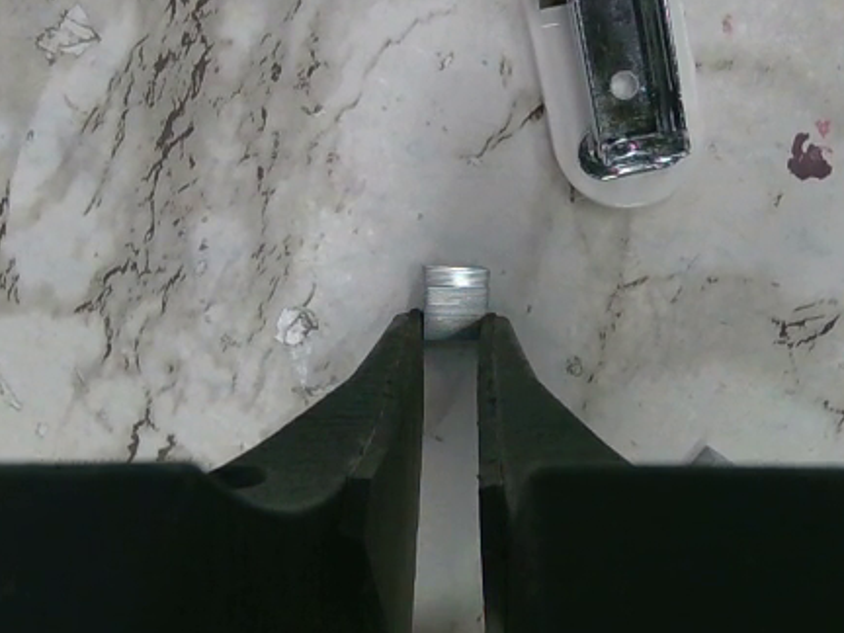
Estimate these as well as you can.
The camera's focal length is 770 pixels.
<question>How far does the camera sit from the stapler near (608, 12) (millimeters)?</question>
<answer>125mm</answer>
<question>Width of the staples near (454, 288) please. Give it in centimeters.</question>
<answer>1.2cm</answer>
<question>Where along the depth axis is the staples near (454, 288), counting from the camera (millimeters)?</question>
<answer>148mm</answer>
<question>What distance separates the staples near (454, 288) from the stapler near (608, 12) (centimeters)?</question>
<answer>5.8cm</answer>
